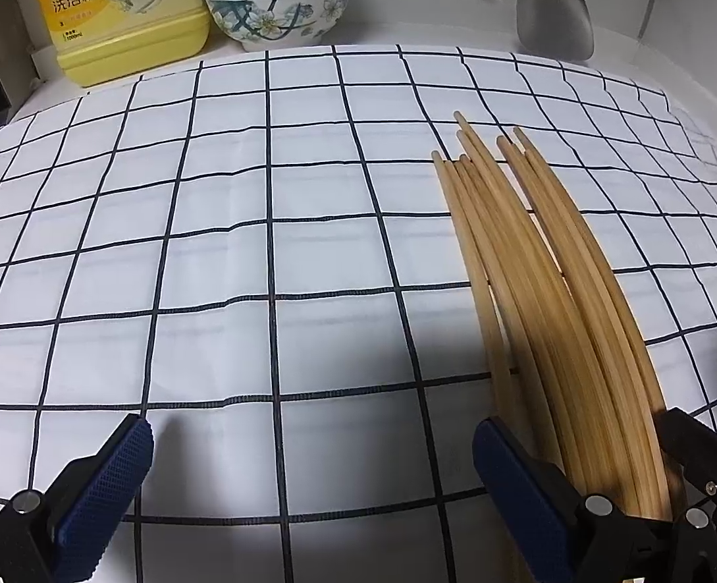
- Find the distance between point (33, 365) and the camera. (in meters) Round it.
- about 0.12m
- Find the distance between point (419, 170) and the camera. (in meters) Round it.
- about 0.20m
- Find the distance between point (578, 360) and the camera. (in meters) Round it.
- about 0.14m
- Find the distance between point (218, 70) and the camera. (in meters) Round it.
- about 0.23m
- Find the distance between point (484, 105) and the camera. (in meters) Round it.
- about 0.24m
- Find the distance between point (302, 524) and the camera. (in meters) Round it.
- about 0.10m
